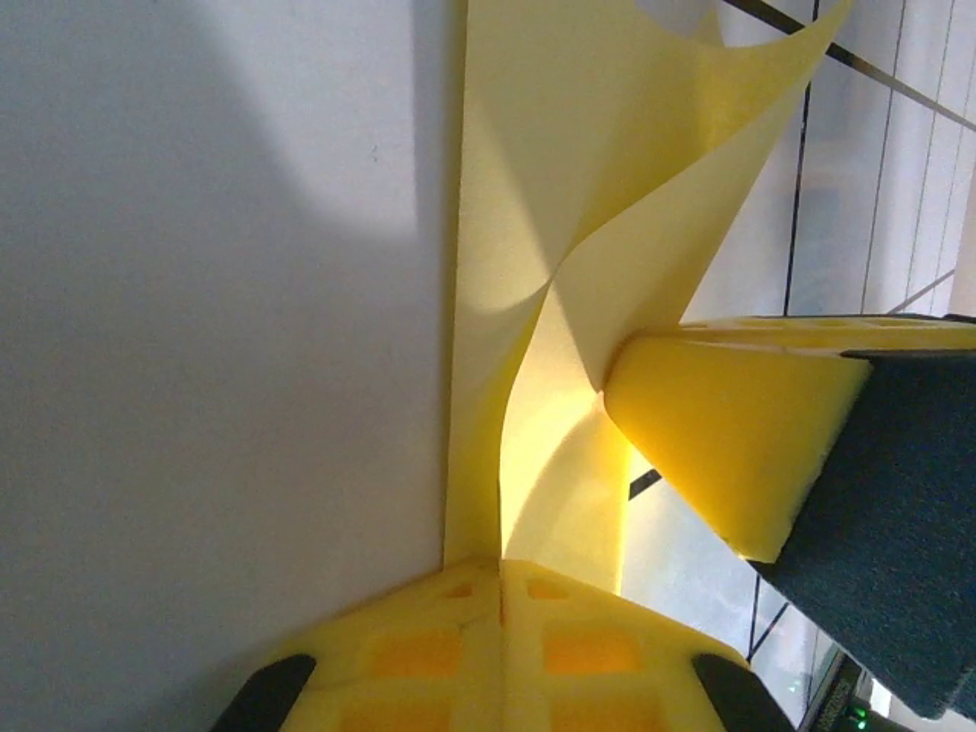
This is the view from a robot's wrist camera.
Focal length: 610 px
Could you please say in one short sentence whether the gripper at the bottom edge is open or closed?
The gripper is closed.
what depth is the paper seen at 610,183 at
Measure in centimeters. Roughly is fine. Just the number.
10
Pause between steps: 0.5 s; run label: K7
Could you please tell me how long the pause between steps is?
0.5 s
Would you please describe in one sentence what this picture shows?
A robot's yellow gripper fingers are at a bent sheet of yellow paper beside a pale surface, with another yellow-tipped, dark-bodied tool touching the sheet from the right.
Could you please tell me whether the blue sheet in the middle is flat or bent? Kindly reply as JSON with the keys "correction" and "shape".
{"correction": "The sheet is yellow, not blue.", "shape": "bent"}
